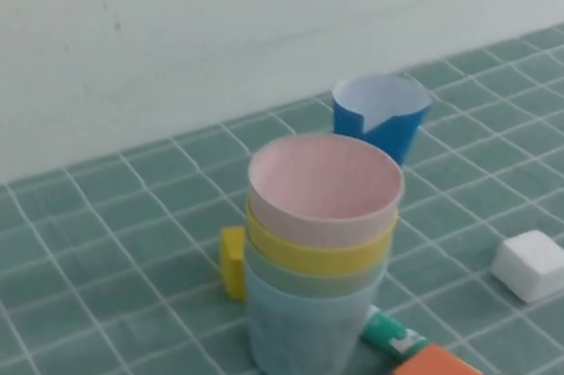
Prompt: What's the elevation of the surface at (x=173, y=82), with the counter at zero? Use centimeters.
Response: 5

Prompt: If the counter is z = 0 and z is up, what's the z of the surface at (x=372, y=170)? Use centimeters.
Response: 13

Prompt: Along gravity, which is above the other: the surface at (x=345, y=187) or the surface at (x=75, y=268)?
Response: surface at (x=345, y=187)

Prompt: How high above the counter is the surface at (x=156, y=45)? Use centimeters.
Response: 9

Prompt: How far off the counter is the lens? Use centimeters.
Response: 37

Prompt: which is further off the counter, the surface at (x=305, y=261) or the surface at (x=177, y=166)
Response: surface at (x=305, y=261)

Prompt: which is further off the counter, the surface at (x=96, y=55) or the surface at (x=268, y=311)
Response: surface at (x=96, y=55)

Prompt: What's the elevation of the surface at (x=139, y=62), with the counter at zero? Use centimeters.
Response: 7

